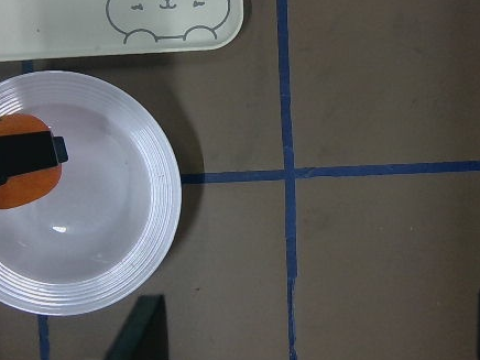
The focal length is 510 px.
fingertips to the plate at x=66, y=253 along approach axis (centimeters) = 31.6
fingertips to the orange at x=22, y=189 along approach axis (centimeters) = 20.9
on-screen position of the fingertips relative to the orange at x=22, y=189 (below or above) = below
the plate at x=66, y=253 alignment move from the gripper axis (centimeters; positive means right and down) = [-21.7, 10.0]
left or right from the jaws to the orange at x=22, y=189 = left
